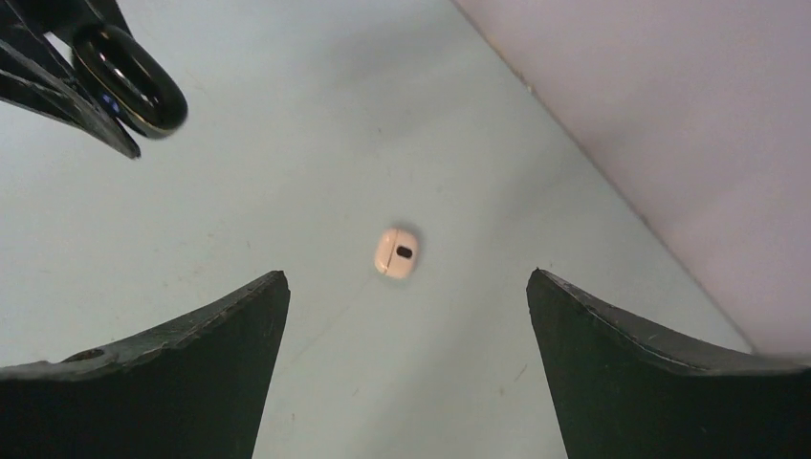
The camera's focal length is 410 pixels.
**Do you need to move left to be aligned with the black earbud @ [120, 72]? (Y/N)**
Y.

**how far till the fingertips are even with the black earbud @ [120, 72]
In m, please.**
The black earbud @ [120, 72] is 0.088 m ahead.

